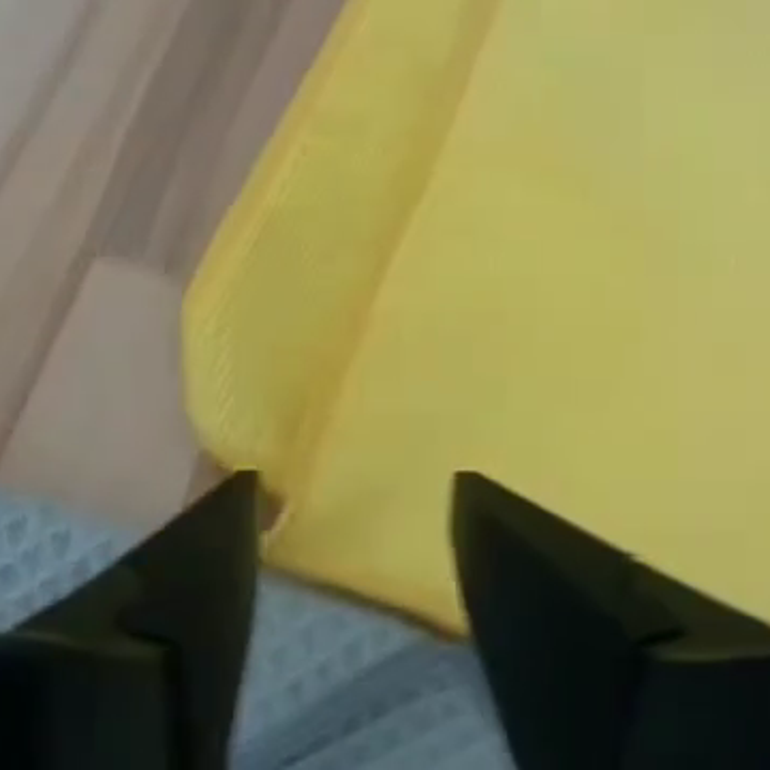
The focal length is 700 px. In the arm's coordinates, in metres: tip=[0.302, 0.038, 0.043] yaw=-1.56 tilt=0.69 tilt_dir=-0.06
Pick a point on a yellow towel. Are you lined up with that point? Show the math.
Yellow towel: at (542, 287)
Spot straight below the gripper: (341, 547)
Offset right in the picture: about 0.052 m
Offset up in the picture: about 0.065 m
Picture right, in the arm's axes = (cos(yaw), sin(yaw)) = (cos(-1.56), sin(-1.56)) = (0.011, -1.000)
Picture up, in the arm's axes = (-sin(yaw), cos(yaw)) = (1.000, 0.011)
Move = offset right * picture right + offset up * picture up = 0.052 * (0.011, -1.000) + 0.065 * (1.000, 0.011) = (0.066, -0.051) m
Target = tip + move = (0.302, 0.038) + (0.066, -0.051) = (0.368, -0.013) m
Length of the move = sqrt(0.066^2 + (-0.051)^2) = 0.083 m
Lined up (within 0.02 m)? 0.083 >= 0.02, so no
